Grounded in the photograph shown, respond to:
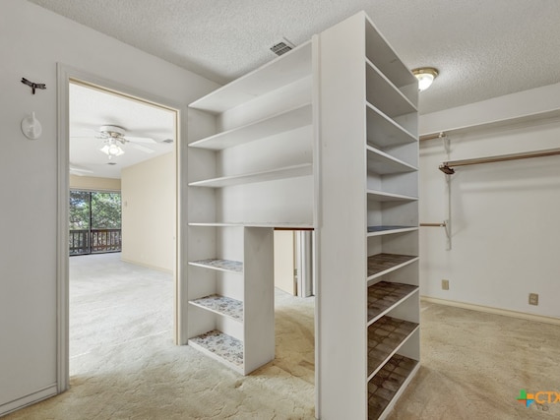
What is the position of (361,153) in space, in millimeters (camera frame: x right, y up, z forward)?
(419, 286, 1365)

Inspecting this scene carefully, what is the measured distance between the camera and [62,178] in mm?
1916

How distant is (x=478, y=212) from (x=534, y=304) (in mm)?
1113

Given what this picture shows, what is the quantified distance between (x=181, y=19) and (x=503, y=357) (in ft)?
11.7

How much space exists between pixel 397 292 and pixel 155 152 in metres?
5.35

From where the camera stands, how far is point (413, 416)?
1538mm

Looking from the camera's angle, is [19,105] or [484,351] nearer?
[19,105]

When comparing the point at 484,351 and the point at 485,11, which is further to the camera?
the point at 484,351

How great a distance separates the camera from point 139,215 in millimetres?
6898

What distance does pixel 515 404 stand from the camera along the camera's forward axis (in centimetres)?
162

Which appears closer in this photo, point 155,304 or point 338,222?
point 338,222

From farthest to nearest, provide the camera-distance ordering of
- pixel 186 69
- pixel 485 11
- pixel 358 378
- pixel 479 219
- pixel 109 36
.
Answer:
pixel 479 219 → pixel 186 69 → pixel 109 36 → pixel 485 11 → pixel 358 378

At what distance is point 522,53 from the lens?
86.7 inches

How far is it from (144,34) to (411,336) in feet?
10.0

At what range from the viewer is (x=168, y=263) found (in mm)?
5823

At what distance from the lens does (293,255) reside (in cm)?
381

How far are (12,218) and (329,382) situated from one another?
6.97ft

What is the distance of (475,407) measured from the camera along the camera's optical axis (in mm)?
1597

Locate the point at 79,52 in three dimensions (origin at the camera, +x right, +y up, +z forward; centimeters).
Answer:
(-142, 112, 199)

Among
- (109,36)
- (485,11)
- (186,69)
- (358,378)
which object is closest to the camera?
(358,378)

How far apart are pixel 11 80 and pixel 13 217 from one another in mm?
846

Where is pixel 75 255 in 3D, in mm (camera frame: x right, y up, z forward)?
(-6537, -1450, 8970)

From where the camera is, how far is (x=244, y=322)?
1999mm
